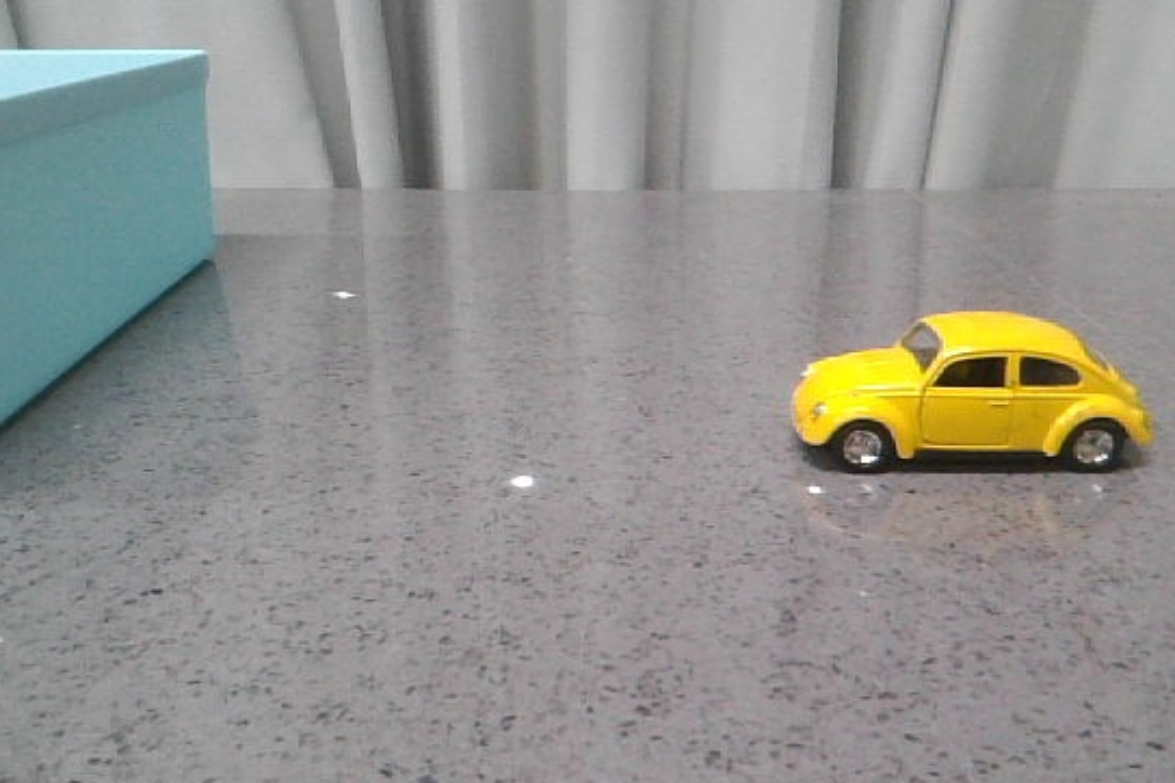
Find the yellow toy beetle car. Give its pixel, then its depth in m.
(955, 381), 0.312 m
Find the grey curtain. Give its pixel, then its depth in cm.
(332, 70), 79.1 cm
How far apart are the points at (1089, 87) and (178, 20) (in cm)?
64.4
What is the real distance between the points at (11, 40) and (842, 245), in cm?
59.4
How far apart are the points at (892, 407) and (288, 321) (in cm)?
57.6
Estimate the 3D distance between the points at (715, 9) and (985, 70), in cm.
19.1
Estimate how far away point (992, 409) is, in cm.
31.4
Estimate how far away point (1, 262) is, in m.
0.349
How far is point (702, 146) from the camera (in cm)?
78.0
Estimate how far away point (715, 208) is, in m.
0.781
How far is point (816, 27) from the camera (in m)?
0.710
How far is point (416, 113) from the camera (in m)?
0.836
